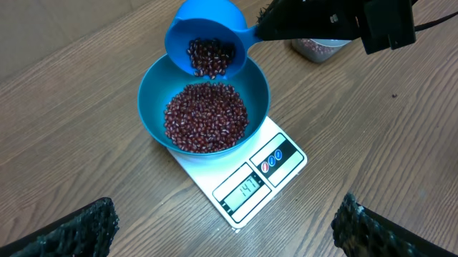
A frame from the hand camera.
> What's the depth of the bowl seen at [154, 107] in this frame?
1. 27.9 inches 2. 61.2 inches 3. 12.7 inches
3.
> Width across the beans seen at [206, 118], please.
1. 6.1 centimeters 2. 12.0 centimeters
2.
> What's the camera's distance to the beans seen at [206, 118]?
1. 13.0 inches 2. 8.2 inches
1.
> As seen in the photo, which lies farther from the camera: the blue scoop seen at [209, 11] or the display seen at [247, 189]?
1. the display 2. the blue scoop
1.
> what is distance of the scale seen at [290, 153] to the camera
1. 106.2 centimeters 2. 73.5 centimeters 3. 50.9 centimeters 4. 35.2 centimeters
4.
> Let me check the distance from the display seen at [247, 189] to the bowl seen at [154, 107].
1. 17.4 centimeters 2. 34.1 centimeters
1.
